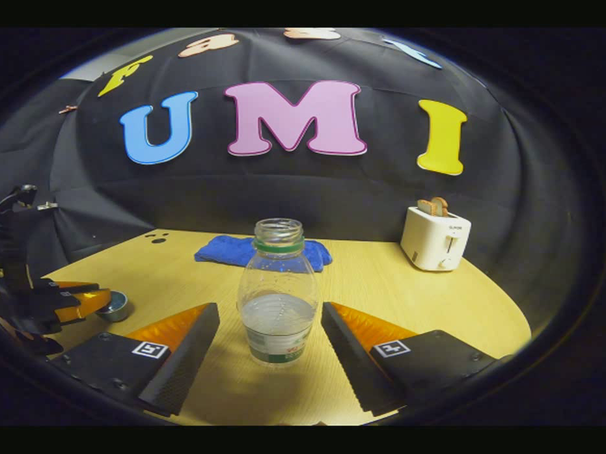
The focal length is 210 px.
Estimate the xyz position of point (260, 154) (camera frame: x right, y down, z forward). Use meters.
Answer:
(-0.118, -0.251, 0.604)

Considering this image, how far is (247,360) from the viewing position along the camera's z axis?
0.216m

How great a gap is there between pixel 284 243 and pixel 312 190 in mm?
514

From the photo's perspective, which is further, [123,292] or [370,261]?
[370,261]

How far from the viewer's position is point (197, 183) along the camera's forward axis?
0.640 meters

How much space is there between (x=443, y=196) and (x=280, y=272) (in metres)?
0.716

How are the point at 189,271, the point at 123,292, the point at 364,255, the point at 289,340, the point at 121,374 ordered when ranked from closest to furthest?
1. the point at 121,374
2. the point at 289,340
3. the point at 123,292
4. the point at 189,271
5. the point at 364,255

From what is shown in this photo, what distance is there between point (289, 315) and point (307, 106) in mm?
617

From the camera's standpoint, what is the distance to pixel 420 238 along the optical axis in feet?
1.715

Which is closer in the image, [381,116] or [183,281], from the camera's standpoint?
[183,281]

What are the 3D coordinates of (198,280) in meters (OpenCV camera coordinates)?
(-0.224, 0.129, 0.412)

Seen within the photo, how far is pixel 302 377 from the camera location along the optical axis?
0.196 metres

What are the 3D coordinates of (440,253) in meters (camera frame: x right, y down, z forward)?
(0.372, 0.067, 0.482)

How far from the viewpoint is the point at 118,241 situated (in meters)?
0.674

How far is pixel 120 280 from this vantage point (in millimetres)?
354

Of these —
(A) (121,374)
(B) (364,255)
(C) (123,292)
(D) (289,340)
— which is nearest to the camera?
(A) (121,374)

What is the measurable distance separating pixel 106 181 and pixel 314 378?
3.284ft

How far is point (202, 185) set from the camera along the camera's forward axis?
2.114 ft

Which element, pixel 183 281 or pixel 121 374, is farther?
pixel 183 281

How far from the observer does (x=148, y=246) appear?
1.871ft

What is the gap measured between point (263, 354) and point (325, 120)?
63.9cm

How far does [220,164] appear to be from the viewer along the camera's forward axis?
617 mm

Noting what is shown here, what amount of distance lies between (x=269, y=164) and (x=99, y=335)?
0.628m
